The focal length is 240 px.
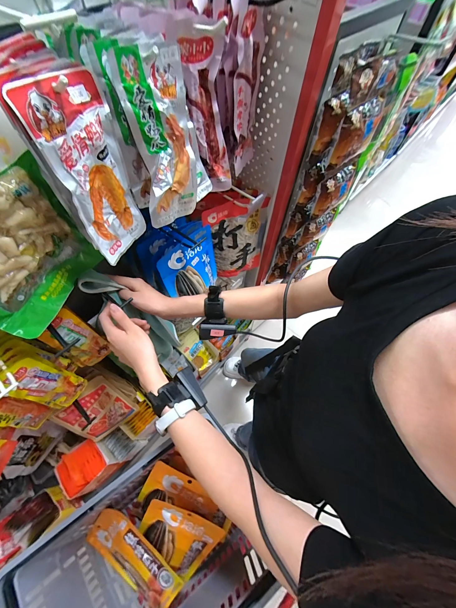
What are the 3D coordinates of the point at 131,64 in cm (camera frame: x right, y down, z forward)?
(-10.0, -25.0, 25.3)

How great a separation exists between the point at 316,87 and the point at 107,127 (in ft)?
1.189

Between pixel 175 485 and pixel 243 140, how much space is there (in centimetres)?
71.4

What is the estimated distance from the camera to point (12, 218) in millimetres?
292

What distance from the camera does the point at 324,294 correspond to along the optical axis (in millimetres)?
334

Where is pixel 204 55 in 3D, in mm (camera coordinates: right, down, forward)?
(-33, -353, 345)

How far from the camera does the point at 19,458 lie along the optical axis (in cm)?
69.4

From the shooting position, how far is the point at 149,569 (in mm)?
480

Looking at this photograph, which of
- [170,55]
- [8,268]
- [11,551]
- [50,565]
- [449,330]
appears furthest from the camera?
[11,551]

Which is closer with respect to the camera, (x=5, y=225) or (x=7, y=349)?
(x=5, y=225)

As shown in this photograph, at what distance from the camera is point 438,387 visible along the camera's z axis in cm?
16.7

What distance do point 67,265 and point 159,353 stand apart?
347mm

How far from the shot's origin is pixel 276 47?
16.24 inches

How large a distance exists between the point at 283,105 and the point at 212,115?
0.159 meters

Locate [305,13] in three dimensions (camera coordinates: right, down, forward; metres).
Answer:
(0.115, -0.430, 0.359)

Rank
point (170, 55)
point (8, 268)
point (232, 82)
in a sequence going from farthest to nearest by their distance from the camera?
1. point (232, 82)
2. point (8, 268)
3. point (170, 55)

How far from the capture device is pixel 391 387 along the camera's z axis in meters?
0.197

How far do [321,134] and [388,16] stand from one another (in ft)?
0.676

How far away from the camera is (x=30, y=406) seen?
19.77 inches

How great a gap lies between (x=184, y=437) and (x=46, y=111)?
0.385 m

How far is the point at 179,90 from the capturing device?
0.297 metres

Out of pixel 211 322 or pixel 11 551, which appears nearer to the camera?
pixel 211 322

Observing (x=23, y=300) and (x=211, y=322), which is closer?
(x=23, y=300)
